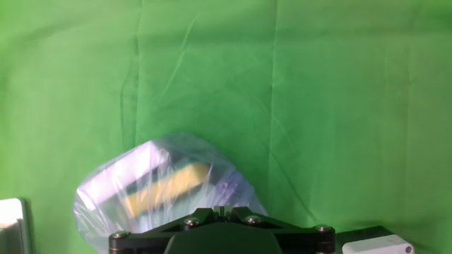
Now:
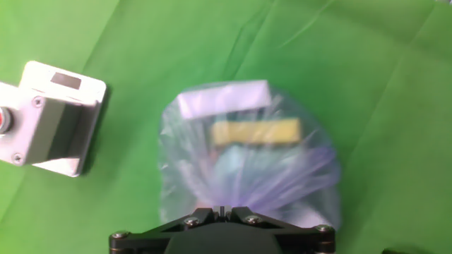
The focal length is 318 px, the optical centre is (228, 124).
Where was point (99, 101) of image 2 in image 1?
[21, 217]
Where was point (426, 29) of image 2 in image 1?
[285, 20]
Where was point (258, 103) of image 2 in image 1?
[151, 165]
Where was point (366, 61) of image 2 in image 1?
[244, 72]
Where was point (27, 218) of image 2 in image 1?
out of view
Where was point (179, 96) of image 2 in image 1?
[77, 190]
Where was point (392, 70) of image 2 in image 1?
[271, 70]
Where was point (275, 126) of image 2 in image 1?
[172, 181]
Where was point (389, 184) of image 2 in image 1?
[313, 172]
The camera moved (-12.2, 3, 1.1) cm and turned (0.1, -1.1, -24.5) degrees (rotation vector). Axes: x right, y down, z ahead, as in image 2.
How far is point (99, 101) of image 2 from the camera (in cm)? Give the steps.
In image 1: (21, 217)
Lens distortion: small
Without the rotation = (21, 217) rotated by (-0.1, 1.1, 24.5) degrees = (10, 125)
Parallax in x = 10 − 99 = -89 px
Pixels from centre = 10 − 228 = -218 px
Depth = (focal length × move right − pixels from centre × move ahead) / parallax = (318 × (-12.2) − (-218) × 1.1) / (-89) = (-3879.6 − (-239.8)) / (-89) = -3639.8 / (-89) = 40.9 cm
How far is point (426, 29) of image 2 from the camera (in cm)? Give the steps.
In image 1: (285, 20)
Lens distortion: small
Without the rotation = (285, 20) rotated by (-0.1, 1.1, 24.5) degrees = (329, 55)
Parallax in x = 329 − 426 = -97 px
Pixels from centre = 329 − 228 = 101 px
Depth = (focal length × move right − pixels from centre × move ahead) / parallax = (318 × (-12.2) − 101 × 1.1) / (-97) = (-3879.6 − 111.1) / (-97) = -3990.7 / (-97) = 41.1 cm
